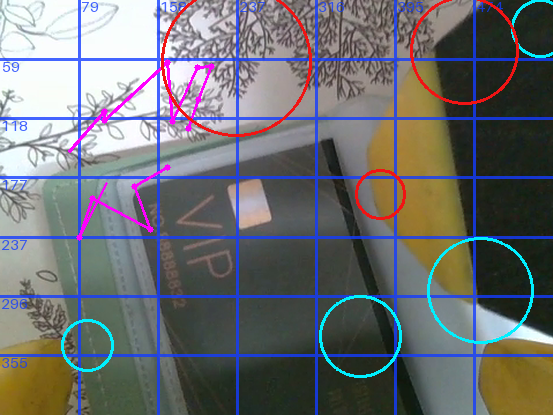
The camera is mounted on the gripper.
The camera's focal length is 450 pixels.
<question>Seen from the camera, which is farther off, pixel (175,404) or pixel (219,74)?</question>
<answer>Pixel (219,74)</answer>
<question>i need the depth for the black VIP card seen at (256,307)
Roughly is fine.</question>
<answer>Approx. 106 millimeters</answer>
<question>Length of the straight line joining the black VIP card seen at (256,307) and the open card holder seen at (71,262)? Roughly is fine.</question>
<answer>Approx. 47 millimeters</answer>
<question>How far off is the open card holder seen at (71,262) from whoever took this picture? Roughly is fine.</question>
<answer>Approx. 111 millimeters</answer>
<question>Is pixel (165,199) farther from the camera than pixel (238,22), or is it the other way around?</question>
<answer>Pixel (238,22)</answer>
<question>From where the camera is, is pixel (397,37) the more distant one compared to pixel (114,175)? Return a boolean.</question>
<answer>True</answer>
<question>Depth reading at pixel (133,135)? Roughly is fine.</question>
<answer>Approx. 121 millimeters</answer>
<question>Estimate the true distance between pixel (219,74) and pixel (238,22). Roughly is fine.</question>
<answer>Approx. 17 millimeters</answer>
